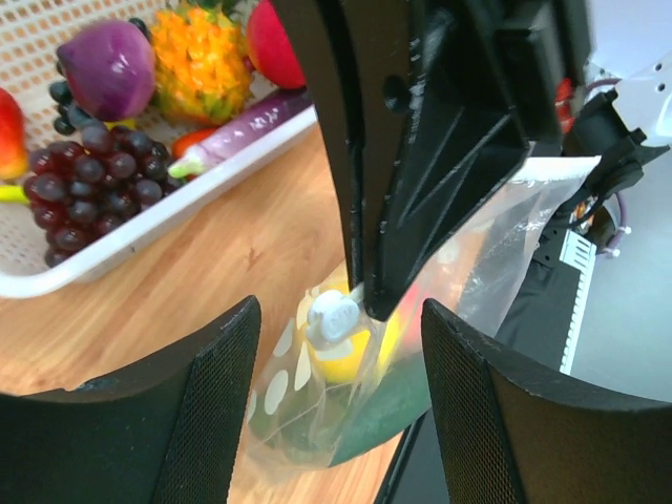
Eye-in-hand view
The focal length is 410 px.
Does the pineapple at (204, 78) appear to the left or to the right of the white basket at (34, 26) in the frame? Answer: right
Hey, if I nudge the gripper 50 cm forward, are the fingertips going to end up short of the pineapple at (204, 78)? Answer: no
